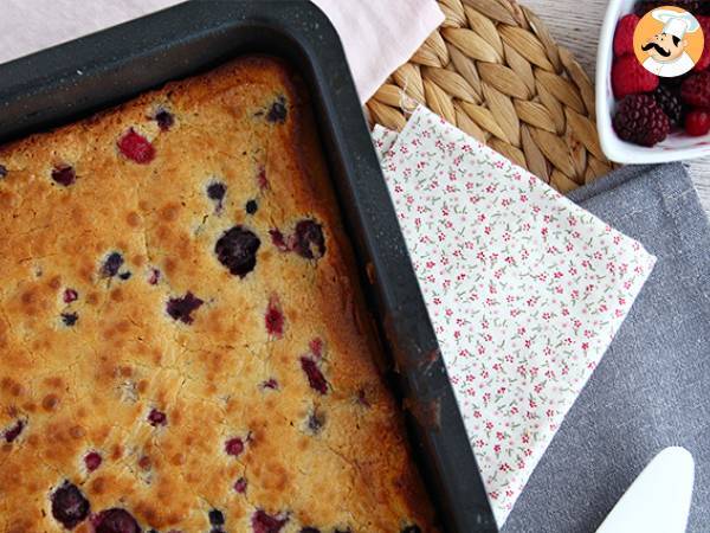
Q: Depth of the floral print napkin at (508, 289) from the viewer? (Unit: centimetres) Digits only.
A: 79.4
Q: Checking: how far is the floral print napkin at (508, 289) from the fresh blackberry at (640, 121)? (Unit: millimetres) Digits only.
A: 105
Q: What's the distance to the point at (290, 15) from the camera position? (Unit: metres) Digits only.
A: 0.680
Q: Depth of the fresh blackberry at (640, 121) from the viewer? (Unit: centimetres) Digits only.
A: 80.6
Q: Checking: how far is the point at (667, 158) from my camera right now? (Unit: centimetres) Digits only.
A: 80.9
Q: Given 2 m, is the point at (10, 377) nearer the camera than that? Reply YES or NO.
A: YES
